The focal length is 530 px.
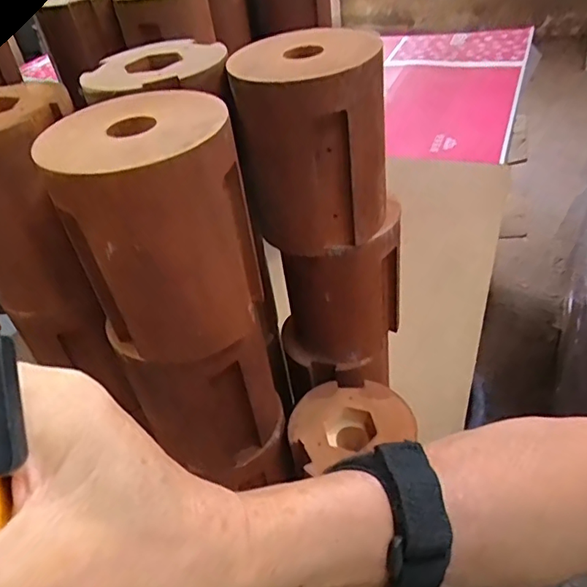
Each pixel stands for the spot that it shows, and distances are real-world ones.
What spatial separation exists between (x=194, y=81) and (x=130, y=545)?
20.8 centimetres

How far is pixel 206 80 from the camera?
0.258 metres

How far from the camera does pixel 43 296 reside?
11.22 inches

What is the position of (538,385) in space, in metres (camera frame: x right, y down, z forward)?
(0.638, 0.241, 1.368)

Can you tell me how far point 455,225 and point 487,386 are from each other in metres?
0.860

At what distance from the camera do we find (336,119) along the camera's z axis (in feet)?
0.837

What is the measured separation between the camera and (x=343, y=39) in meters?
0.271

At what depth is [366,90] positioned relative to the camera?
252mm

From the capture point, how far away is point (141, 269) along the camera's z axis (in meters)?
0.213

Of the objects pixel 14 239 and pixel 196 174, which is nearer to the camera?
pixel 196 174

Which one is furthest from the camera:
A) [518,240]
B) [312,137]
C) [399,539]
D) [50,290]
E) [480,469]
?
[518,240]

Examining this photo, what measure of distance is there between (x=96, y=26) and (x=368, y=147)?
31.6 centimetres

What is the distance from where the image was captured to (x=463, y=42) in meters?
1.012

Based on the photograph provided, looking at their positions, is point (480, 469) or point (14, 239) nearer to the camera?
point (480, 469)

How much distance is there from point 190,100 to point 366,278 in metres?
0.153

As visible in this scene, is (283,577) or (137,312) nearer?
(283,577)

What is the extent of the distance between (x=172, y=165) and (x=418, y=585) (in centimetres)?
18.0

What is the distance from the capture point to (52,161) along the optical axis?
0.649 feet

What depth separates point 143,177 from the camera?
188 mm

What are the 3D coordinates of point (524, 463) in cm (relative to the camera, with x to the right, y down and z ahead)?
(10.3, 7.6, 23.4)

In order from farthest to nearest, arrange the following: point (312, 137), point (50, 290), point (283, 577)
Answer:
point (50, 290), point (312, 137), point (283, 577)

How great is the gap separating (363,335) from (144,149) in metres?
0.208

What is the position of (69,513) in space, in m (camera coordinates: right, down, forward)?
(-0.053, 0.053, 0.125)
